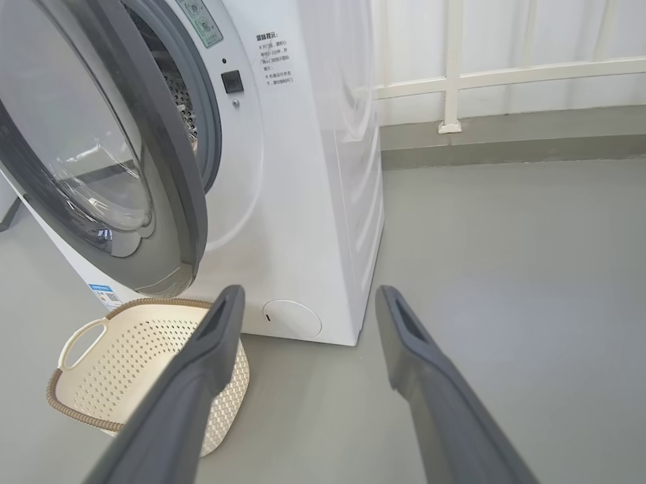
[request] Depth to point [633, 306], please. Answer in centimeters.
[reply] 57.3 centimeters
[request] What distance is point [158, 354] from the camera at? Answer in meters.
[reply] 0.647 meters
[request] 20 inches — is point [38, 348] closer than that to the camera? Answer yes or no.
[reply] no
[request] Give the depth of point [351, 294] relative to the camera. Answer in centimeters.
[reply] 52.7 centimeters
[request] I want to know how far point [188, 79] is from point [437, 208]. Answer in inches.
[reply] 28.3 inches
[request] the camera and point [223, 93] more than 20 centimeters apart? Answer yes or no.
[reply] yes
